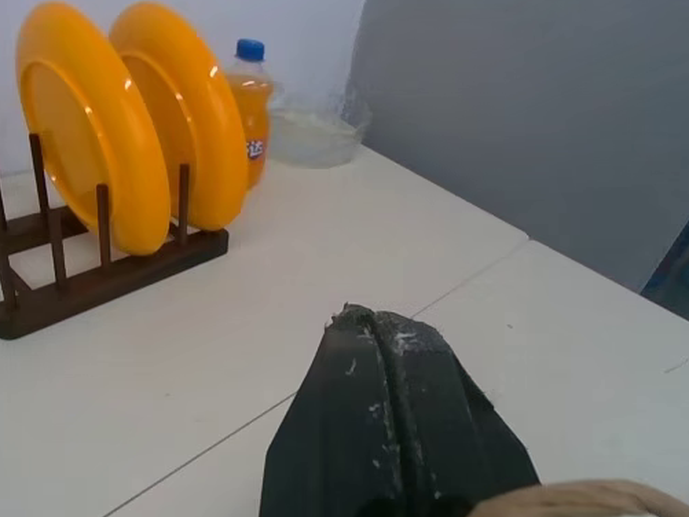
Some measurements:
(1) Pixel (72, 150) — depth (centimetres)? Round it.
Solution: 37 centimetres
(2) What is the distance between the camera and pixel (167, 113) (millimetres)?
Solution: 382 millimetres
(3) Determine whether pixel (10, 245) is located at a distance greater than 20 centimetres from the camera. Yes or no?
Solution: yes
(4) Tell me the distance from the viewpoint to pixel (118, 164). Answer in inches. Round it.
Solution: 13 inches
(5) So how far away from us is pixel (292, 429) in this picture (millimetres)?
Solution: 66 millimetres
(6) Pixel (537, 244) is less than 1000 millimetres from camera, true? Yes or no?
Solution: yes
